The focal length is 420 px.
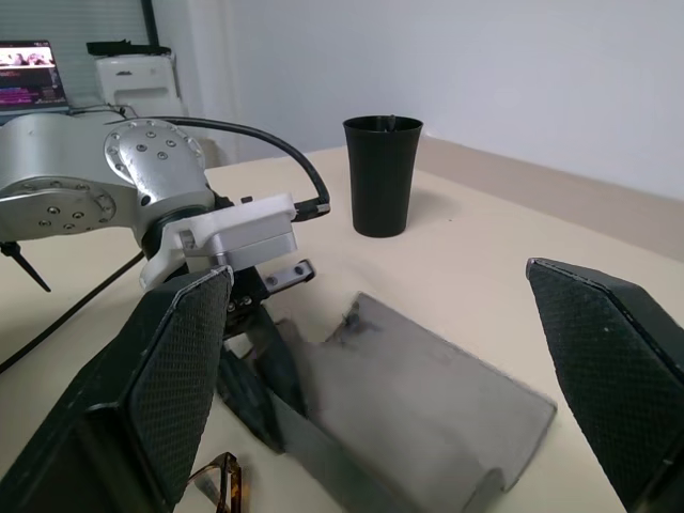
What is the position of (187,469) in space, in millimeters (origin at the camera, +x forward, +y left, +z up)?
(72, 26, -37)

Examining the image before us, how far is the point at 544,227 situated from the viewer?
47.9 cm

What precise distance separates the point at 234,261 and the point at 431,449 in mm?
143

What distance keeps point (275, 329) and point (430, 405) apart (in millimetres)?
102

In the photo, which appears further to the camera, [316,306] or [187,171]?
[316,306]

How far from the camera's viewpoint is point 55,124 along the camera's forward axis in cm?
22.9

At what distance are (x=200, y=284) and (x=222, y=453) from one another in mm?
170

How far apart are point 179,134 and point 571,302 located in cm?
24.1

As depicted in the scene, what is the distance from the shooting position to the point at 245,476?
0.213m

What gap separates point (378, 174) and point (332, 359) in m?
0.209

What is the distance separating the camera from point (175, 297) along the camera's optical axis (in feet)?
0.244

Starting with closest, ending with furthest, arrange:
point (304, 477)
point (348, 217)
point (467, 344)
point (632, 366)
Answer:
point (632, 366) < point (304, 477) < point (467, 344) < point (348, 217)

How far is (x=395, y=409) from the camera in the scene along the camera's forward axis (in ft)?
0.809

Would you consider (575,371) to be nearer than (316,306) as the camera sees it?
Yes

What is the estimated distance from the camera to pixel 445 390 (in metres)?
0.258

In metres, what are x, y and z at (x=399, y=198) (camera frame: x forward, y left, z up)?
(0.444, -0.065, 0.059)

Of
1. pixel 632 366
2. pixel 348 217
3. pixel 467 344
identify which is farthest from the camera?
pixel 348 217

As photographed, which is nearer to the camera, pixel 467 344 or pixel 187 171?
pixel 187 171

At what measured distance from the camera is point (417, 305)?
0.338m

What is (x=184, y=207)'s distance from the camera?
0.779 ft

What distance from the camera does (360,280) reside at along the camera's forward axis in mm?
376

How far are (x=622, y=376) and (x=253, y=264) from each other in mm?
160

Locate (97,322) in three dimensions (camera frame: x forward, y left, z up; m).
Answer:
(0.326, 0.187, -0.053)
